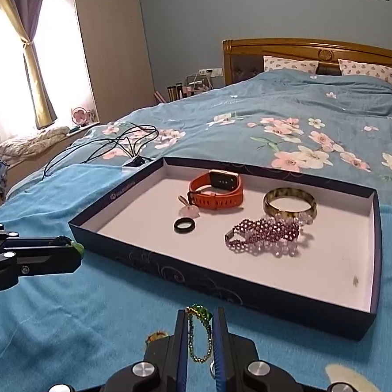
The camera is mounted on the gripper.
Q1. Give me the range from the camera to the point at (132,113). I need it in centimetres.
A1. The point at (132,113) sits about 134.1 centimetres away.

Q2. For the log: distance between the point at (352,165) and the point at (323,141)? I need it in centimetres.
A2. Close to 18.0 centimetres.

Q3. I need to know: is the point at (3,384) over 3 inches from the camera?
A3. yes

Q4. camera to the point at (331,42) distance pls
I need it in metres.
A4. Around 1.699 metres.

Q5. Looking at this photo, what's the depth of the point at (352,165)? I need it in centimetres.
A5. That's 56.7 centimetres.

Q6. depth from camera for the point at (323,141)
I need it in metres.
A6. Close to 0.726 metres.

